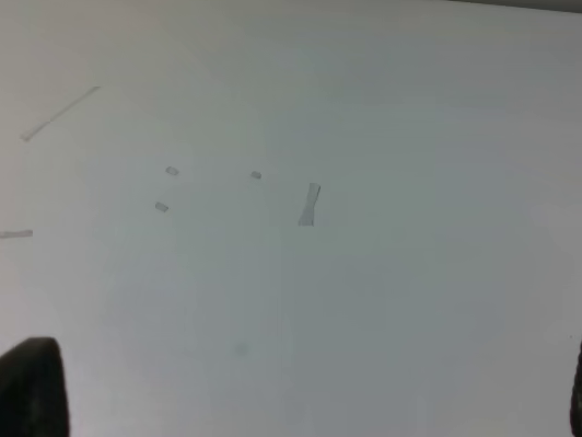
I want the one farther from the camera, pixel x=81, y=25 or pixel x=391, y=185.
pixel x=81, y=25
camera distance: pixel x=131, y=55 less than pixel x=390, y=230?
Nope
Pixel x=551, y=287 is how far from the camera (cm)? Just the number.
42.9
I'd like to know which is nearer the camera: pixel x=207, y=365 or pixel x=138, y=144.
pixel x=207, y=365
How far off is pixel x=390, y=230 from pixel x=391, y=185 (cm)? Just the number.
4.3
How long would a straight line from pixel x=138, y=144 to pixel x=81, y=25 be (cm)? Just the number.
18.8
